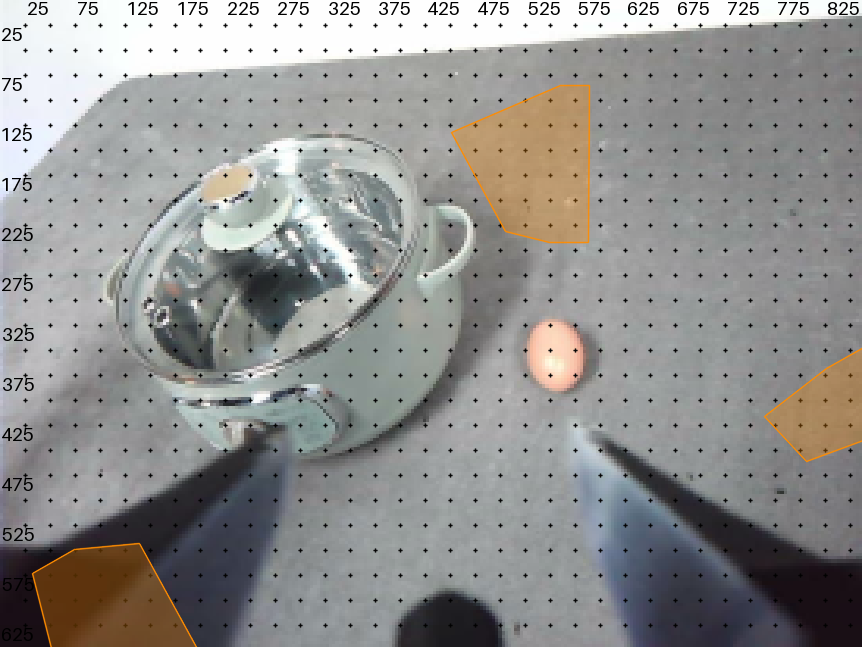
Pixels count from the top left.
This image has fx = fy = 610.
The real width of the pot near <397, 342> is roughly 26.5cm.
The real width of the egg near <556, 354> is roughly 4.5cm.
